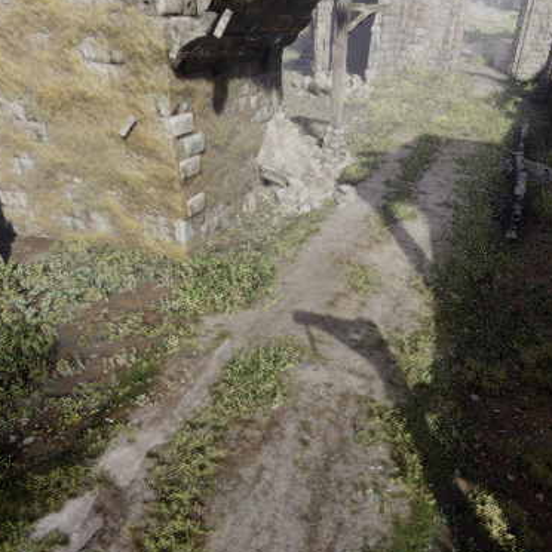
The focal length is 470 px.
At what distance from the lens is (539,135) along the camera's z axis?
18.7m

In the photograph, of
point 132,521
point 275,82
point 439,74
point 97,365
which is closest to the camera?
point 132,521

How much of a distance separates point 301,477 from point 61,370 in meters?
4.58

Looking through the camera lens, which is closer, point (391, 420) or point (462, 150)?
point (391, 420)

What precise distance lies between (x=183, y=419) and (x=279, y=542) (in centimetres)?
226

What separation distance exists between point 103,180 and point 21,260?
2.68m

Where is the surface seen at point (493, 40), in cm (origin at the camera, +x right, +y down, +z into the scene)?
(1765, -1888, 3735)

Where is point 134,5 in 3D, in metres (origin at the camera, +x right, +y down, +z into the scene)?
(-2.38, -4.66, 8.86)

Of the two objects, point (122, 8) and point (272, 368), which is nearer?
point (272, 368)

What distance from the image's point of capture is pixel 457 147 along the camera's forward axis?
17339mm

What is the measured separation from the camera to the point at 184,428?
262 inches

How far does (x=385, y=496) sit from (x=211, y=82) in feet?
29.3

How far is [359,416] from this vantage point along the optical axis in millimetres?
6721

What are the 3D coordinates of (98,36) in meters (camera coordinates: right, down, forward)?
(-3.15, -4.33, 9.37)

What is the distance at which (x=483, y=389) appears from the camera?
23.7ft

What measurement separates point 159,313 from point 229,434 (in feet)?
11.3

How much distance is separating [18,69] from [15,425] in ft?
23.1

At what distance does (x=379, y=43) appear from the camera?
2496cm

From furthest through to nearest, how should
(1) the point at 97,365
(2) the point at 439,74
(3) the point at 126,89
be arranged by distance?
(2) the point at 439,74 > (3) the point at 126,89 > (1) the point at 97,365

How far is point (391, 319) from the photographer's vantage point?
8.69 meters

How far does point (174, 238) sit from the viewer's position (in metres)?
10.8

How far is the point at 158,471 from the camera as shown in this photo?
6.04 meters

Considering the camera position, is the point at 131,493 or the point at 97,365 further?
the point at 97,365
